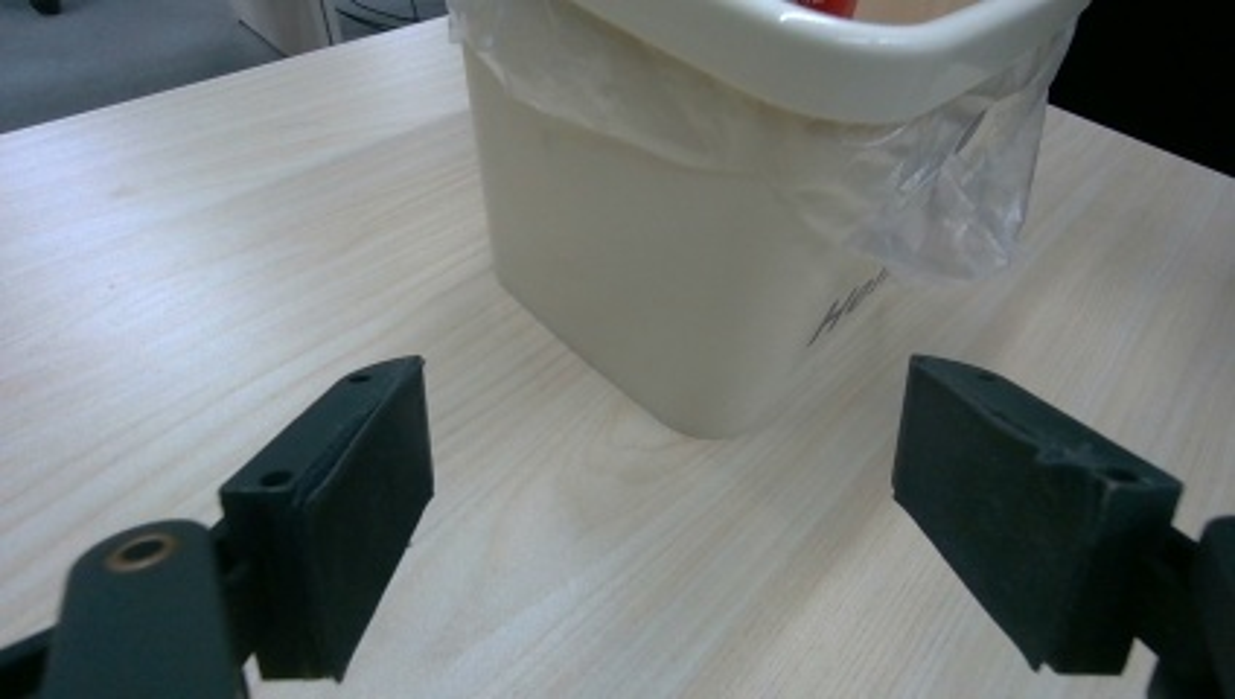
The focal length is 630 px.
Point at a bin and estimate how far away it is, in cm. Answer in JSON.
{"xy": [747, 152], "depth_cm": 14.0}
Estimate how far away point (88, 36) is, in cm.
168.0
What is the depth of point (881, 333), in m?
0.279
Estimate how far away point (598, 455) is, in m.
0.225
